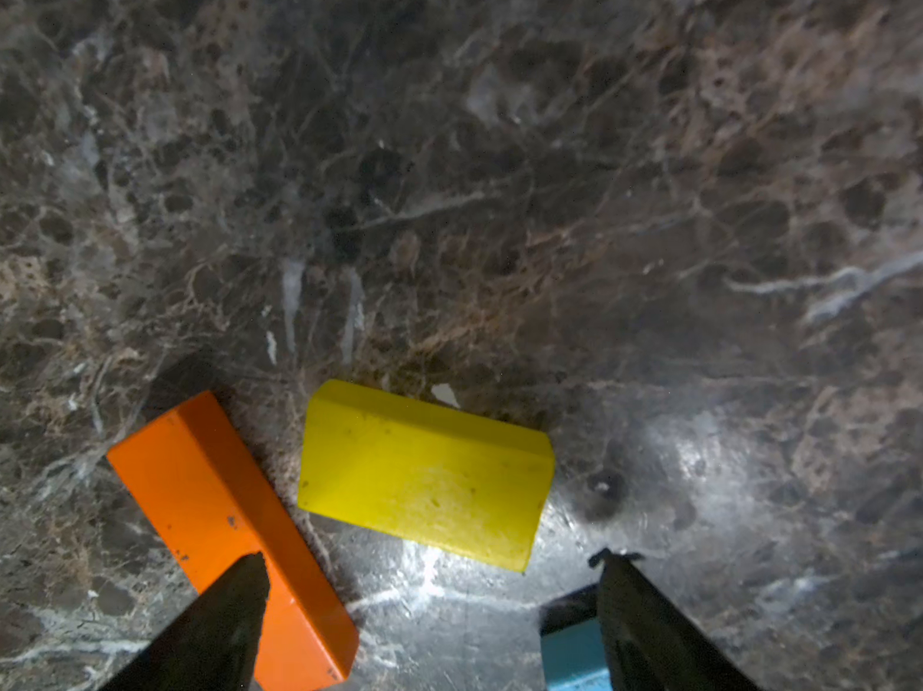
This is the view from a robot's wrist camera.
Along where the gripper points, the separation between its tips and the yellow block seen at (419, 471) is 1cm.
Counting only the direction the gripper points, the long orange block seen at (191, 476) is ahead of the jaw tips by 2cm.
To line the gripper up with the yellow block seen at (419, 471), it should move 0cm left and 2cm up.
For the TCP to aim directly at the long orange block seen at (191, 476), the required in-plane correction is 6cm left and 1cm up.
